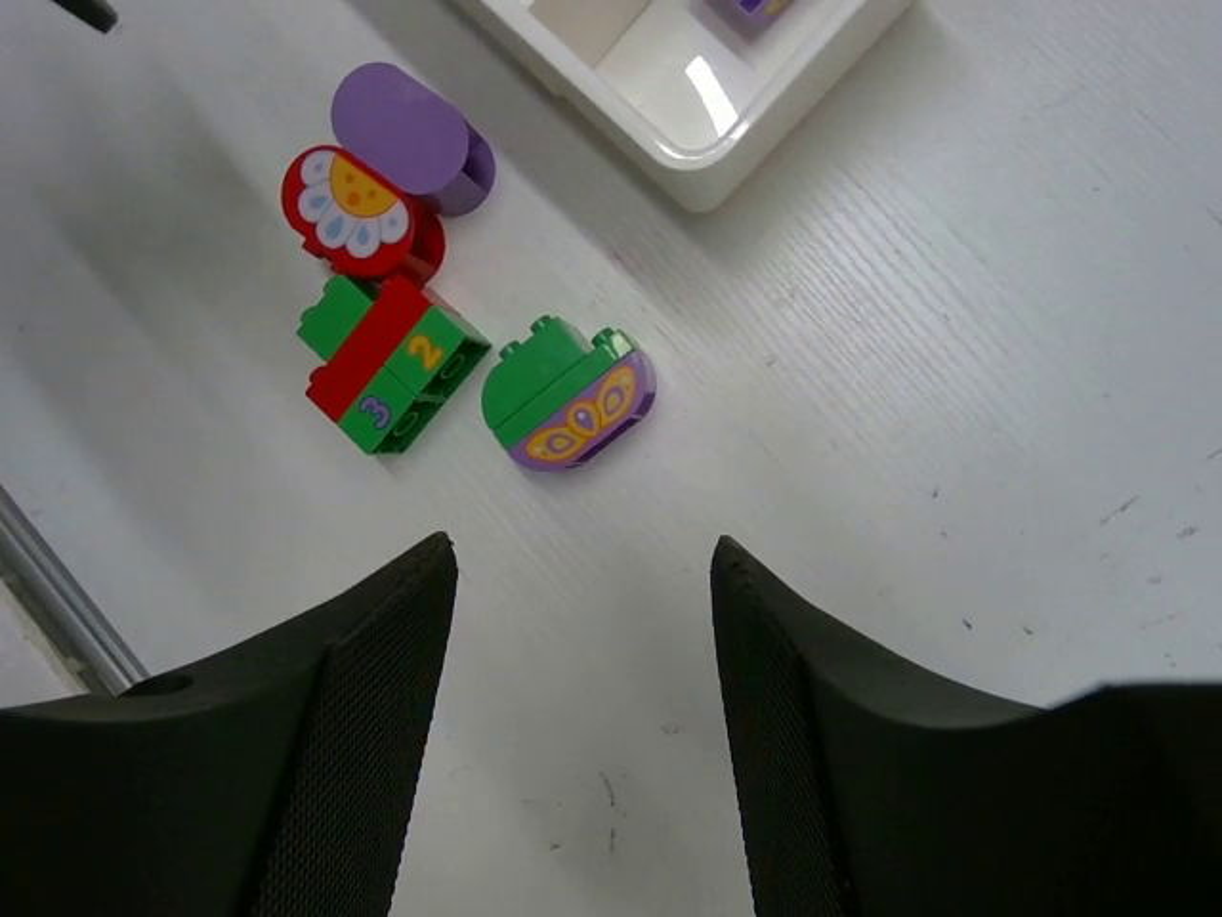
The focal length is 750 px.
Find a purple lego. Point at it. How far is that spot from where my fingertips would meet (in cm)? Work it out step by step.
Where the fingertips would meet: at (579, 553), depth ≈ 14.9 cm
Purple lego: at (392, 123), depth ≈ 29.4 cm
Forward = object depth - fingertip depth = 29.4 - 14.9 = 14.5 cm
Right of the fingertips ≈ -8.0 cm
Down from the fingertips ≈ -15.4 cm
Straight-line distance = √(forward² + right² + down²) = √(14.5² + (-8.0)² + (-15.4)²) = 22.6 cm
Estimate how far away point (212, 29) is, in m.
0.342
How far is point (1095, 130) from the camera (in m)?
0.276
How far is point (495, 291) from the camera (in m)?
0.321
